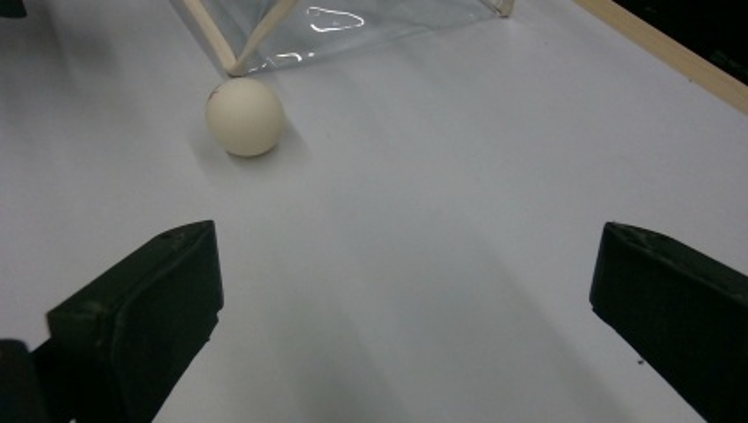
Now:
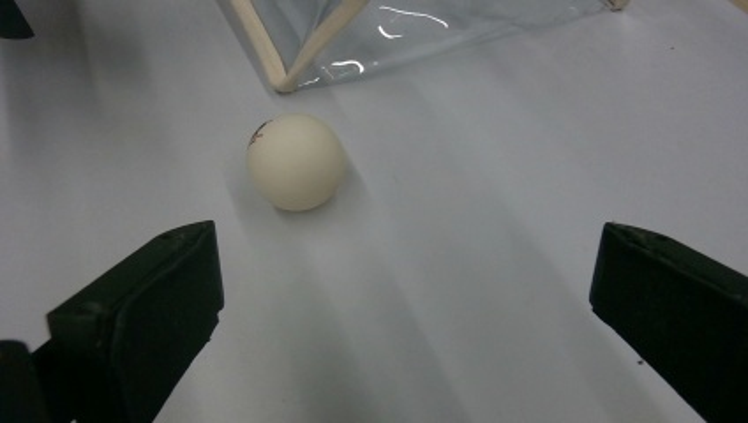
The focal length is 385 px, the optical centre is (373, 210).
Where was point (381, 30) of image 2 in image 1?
[313, 26]
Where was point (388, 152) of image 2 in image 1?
[322, 117]
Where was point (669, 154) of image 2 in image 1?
[541, 115]
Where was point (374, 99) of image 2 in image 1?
[310, 80]
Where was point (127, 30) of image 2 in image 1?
[96, 30]
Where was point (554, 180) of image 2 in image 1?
[453, 134]
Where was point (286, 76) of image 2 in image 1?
[236, 62]
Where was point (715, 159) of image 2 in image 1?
[574, 118]
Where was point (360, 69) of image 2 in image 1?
[298, 59]
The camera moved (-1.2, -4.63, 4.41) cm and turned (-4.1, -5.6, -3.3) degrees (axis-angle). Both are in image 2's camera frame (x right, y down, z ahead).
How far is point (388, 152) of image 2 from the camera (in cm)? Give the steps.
In image 1: (322, 117)
Lens distortion: small
Without the rotation = (322, 117) rotated by (4.1, 5.6, 3.3) degrees = (366, 86)
Parallax in y = 86 − 152 = -66 px
Pixels from centre = 86 − 210 = -124 px
Depth = (focal length × move down − pixels from centre × move ahead) / parallax = (385 × (-4.63) − (-124) × 4.41) / (-66) = (-1782.55 − (-546.84)) / (-66) = -1235.71 / (-66) = 18.7 cm
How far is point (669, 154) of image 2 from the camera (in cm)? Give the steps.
In image 1: (541, 115)
Lens distortion: small
Without the rotation = (541, 115) rotated by (4.1, 5.6, 3.3) degrees = (599, 91)
Parallax in x = 599 − 669 = -70 px
Pixels from centre = 599 − 373 = 226 px
Depth = (focal length × move right − pixels from centre × move ahead) / parallax = (385 × (-1.2) − 226 × 4.41) / (-70) = (-462 − 996.66) / (-70) = -1458.66 / (-70) = 20.8 cm
